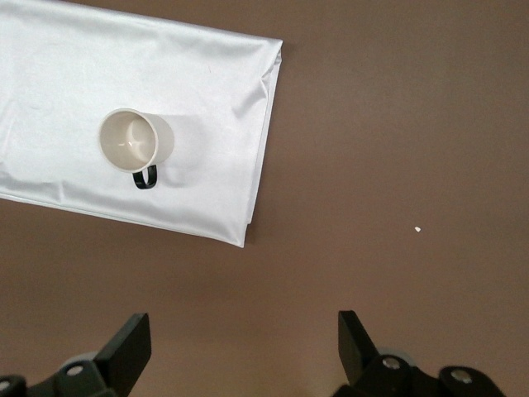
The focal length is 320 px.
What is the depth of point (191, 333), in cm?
62.6
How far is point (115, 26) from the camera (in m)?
0.519
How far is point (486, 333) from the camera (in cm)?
58.6
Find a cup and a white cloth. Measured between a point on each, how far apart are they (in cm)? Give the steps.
Cup: at (136, 140), depth: about 55.7 cm
White cloth: at (78, 62), depth: about 53.7 cm
Offset across the image: about 15.8 cm
Depth offset = 55.7 - 53.7 = 2.0 cm
Distance = sqrt(offset across the image^2 + depth offset^2) = sqrt(15.8^2 + 2.0^2) = 15.9 cm
